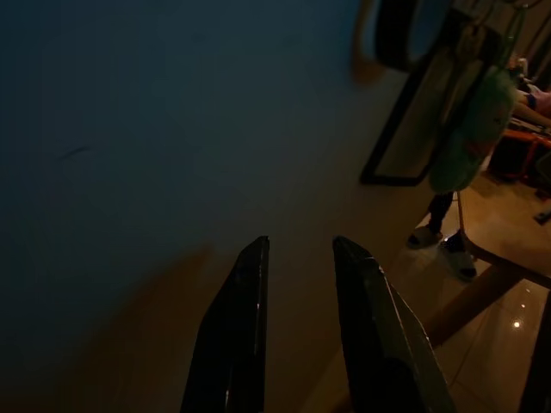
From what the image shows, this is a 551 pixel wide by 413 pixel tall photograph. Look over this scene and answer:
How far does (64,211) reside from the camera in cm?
8.4

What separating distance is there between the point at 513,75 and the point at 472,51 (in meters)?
0.081

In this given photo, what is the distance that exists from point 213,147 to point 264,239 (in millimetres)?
33

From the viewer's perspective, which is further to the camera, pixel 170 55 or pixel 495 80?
pixel 495 80

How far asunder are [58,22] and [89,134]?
0.023 metres

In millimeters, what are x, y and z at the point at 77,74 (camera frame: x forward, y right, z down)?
(69, -40, -27)

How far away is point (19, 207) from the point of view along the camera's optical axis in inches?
2.97

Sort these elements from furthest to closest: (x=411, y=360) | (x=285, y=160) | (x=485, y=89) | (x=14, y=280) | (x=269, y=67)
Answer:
(x=485, y=89), (x=285, y=160), (x=269, y=67), (x=14, y=280), (x=411, y=360)

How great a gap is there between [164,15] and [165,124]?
2.6cm

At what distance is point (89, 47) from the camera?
68mm

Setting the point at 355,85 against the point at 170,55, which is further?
the point at 355,85

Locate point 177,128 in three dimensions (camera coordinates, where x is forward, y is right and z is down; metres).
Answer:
(0.094, -0.026, -0.022)

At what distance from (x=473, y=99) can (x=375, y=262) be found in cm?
20.2

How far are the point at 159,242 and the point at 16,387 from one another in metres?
0.059

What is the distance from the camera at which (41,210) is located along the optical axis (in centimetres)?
8.0

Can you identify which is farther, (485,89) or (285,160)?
(485,89)

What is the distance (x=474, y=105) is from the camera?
0.235 metres

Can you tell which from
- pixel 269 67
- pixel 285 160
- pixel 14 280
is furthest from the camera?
pixel 285 160

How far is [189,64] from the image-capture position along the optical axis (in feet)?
0.282

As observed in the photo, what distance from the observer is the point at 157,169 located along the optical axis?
0.317ft

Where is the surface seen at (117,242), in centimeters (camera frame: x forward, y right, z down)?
(10.1, -4.6, 1.0)

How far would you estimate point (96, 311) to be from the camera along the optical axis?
0.360 ft

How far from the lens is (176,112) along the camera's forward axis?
0.091 metres
